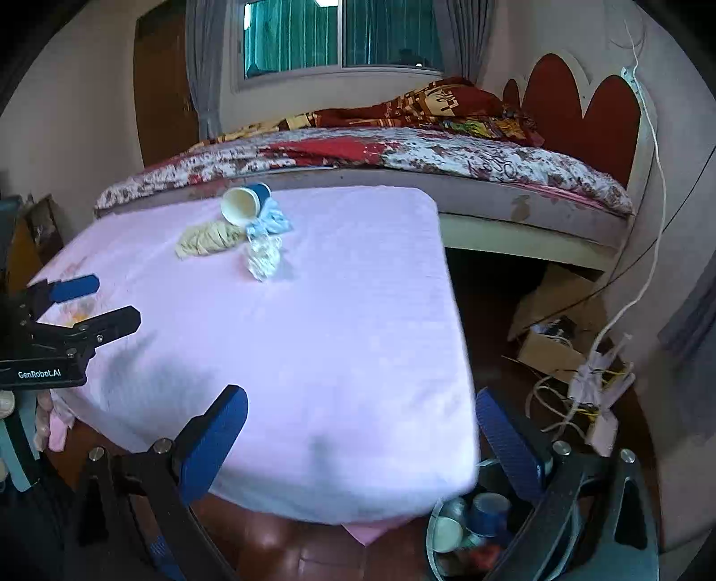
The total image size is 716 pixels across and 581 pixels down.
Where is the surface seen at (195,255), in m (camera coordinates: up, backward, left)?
(0.081, -0.362, 0.253)

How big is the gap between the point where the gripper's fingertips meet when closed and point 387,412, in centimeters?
6.0

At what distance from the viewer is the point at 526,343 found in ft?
2.235

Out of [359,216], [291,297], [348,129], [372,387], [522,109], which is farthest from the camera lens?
[522,109]

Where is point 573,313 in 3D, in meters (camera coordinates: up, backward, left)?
(-0.019, -0.759, -0.751)

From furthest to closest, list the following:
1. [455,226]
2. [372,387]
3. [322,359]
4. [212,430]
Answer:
1. [455,226]
2. [322,359]
3. [372,387]
4. [212,430]

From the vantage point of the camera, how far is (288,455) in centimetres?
15.5

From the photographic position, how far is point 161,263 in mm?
357

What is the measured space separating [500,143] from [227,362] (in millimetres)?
1311

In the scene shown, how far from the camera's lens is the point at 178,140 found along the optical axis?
1696 mm

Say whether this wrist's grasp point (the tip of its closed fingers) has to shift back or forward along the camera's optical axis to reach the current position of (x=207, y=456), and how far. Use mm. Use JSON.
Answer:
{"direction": "back", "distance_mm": 59}

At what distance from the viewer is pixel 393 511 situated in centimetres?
14.3

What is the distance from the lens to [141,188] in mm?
629

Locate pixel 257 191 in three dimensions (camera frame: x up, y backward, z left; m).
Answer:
(0.203, -0.423, 0.179)

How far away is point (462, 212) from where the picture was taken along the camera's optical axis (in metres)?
0.619

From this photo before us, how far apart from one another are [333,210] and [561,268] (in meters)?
0.782

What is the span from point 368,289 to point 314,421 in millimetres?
148

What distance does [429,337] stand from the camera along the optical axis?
22.6 centimetres

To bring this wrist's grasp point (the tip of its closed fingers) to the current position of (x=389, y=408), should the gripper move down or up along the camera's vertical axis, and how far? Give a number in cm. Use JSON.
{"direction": "down", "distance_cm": 3.2}

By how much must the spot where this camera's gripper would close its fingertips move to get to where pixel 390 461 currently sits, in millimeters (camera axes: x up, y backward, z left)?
(-58, -22, -18)

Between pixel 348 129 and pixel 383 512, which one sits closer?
pixel 383 512

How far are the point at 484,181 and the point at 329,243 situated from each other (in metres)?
0.445

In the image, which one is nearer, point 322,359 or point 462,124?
point 322,359

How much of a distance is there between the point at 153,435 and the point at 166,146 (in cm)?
275.6

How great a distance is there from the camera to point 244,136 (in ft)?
3.864

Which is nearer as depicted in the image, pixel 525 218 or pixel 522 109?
pixel 525 218

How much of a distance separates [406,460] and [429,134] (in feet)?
3.669
